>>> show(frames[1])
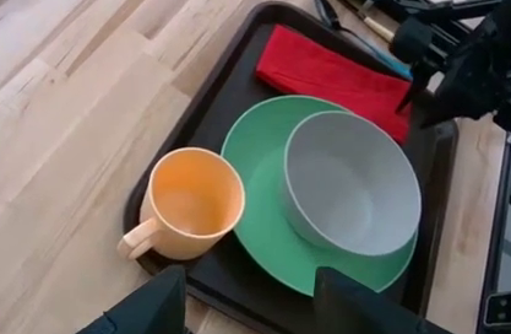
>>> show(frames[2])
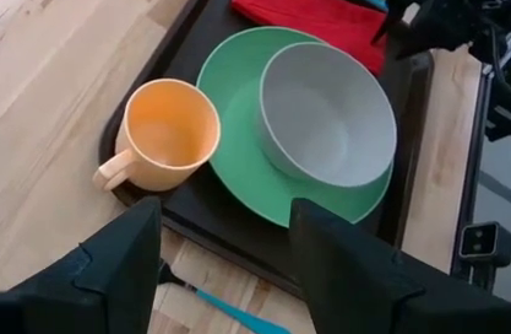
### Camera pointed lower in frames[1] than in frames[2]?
No

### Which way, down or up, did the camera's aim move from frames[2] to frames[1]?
Up

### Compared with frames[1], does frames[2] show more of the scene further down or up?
Down

